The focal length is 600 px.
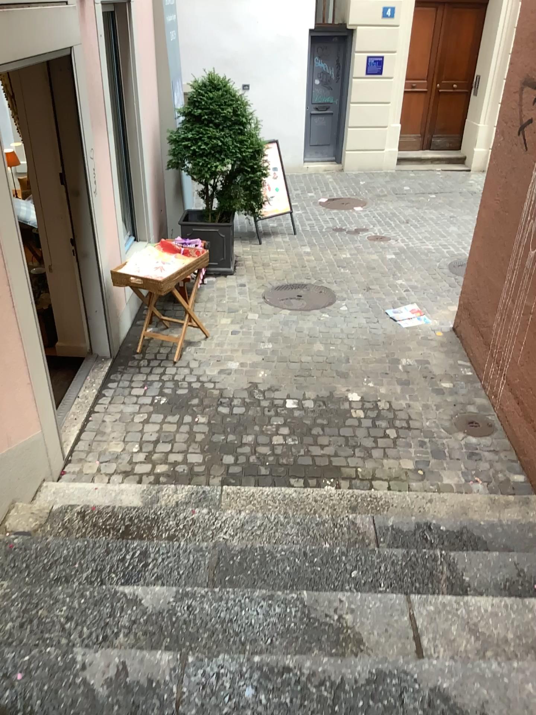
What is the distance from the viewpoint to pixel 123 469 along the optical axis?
3436 millimetres

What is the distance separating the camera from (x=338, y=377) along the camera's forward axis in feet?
14.7

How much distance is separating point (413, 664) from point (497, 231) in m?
3.25

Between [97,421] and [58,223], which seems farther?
[58,223]

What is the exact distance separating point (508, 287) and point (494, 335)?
506 millimetres

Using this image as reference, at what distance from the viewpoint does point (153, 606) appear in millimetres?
2033

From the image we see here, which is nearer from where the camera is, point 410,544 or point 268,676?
point 268,676

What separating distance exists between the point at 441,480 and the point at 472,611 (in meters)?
1.41

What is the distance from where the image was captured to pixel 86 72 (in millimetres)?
3777

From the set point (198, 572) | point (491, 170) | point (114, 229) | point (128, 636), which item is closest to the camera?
point (128, 636)

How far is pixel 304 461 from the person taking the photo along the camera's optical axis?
3639 millimetres

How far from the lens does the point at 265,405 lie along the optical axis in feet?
13.7

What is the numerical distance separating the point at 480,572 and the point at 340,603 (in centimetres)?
65

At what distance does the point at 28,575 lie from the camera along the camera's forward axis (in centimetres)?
226

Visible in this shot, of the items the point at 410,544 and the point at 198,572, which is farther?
the point at 410,544

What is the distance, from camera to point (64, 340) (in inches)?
182

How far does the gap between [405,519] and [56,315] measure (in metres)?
3.03

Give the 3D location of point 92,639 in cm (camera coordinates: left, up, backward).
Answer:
(55, -90, -186)

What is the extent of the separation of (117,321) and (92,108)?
4.95ft

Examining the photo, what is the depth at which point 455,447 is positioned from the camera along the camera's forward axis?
3.77m

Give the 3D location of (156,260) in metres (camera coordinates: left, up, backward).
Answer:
(0.84, 0.68, -4.52)

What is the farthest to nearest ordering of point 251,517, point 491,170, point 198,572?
1. point 491,170
2. point 251,517
3. point 198,572

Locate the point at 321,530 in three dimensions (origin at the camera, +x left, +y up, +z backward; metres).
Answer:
(-0.25, -0.84, -2.75)
